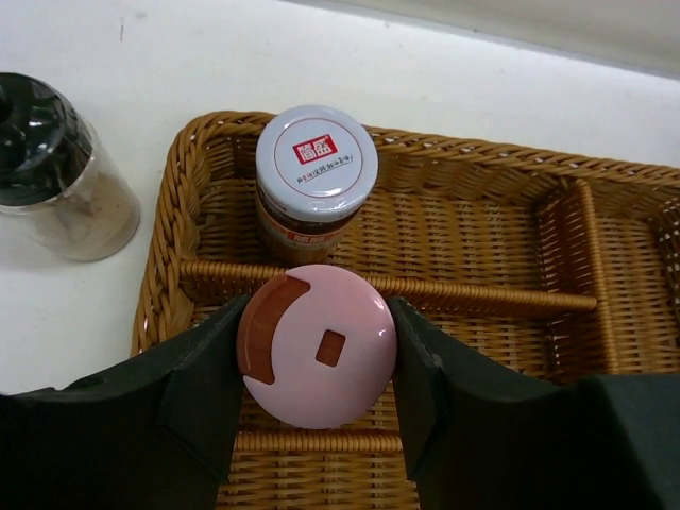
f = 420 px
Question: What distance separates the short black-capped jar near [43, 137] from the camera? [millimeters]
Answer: 179 mm.

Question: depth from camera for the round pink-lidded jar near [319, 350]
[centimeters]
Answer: 11.5 cm.

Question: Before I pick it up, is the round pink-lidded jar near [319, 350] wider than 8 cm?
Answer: No.

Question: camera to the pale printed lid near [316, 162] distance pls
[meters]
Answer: 0.204 m.

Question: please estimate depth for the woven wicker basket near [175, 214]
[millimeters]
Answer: 228 mm.

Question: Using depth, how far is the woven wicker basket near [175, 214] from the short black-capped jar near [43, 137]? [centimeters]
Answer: 6.9 cm.

